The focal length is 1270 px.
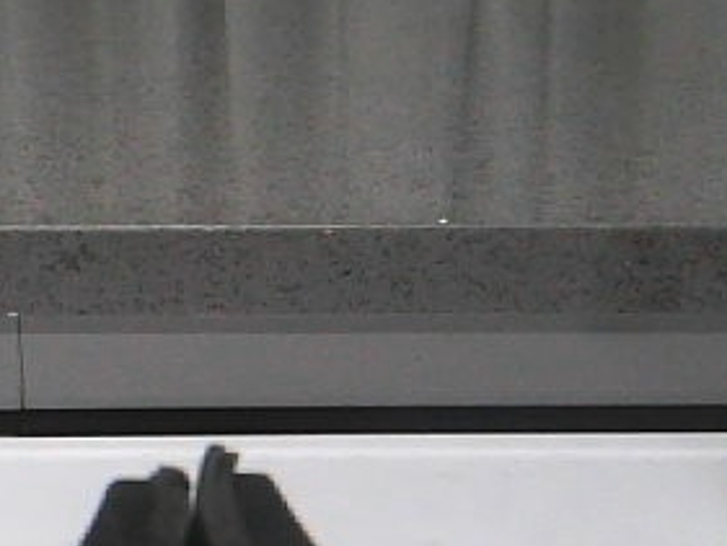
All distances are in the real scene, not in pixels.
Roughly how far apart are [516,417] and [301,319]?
0.109 metres

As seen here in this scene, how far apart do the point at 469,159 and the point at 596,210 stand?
8.8cm

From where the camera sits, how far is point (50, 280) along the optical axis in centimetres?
50.7

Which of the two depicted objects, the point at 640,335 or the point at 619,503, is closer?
the point at 619,503

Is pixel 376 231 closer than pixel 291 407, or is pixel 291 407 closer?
pixel 376 231

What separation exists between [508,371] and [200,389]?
133 millimetres

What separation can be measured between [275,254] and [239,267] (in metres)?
0.016

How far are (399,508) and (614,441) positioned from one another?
11.3 centimetres

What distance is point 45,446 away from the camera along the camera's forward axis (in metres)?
0.528

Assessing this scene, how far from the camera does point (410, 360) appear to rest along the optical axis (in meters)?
0.554

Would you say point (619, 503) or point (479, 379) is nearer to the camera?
point (619, 503)

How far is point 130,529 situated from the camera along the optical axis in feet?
0.353

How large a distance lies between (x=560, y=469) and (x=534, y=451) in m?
0.016

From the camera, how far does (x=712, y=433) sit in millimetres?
578

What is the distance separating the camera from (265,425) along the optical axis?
0.559 meters

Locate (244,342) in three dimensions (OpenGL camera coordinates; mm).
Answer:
(-50, -30, -540)

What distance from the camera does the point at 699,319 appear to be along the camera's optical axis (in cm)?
55.4

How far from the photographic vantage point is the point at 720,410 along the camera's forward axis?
582 millimetres

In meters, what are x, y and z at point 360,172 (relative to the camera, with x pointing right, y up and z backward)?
(-0.001, 0.047, -0.592)

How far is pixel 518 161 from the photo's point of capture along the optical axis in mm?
614

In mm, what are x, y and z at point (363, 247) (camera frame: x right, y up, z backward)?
(0, 11, -519)
